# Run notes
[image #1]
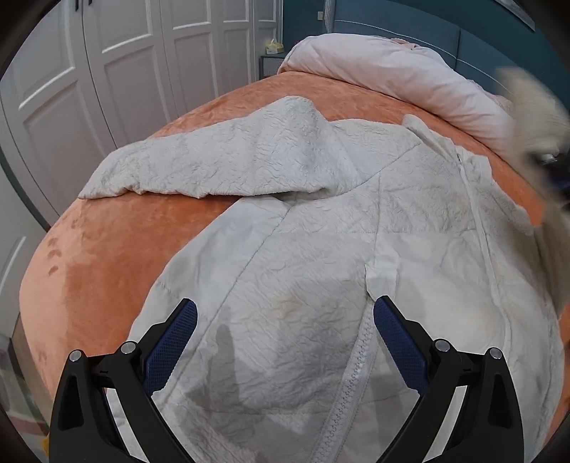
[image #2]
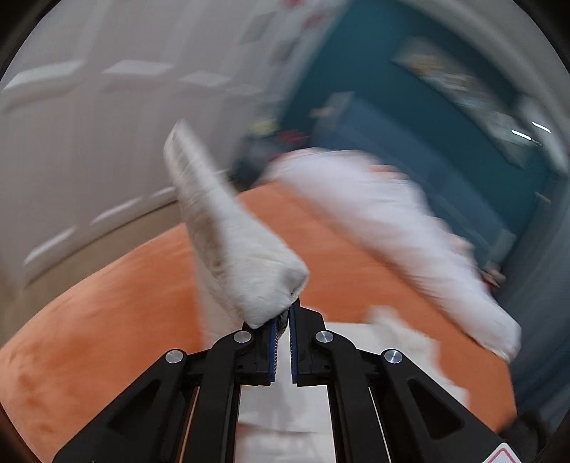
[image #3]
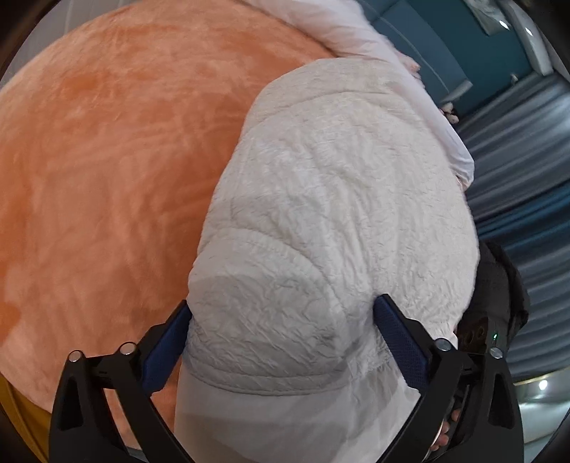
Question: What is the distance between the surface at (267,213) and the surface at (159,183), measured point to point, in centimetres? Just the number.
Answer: 14

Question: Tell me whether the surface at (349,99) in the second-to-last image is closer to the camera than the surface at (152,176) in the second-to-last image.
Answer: No

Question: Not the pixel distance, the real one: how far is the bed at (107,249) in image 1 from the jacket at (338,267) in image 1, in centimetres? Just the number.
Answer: 25

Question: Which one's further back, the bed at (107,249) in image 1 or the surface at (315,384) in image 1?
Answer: bed at (107,249) in image 1

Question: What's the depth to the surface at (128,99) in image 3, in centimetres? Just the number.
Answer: 18

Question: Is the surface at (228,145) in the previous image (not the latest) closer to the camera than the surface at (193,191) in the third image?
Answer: No

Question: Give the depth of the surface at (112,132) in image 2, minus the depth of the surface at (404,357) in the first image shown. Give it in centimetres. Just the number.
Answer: 50

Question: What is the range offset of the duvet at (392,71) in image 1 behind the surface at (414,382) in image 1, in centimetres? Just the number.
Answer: 47

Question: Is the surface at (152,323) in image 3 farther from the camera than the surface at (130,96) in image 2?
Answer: No

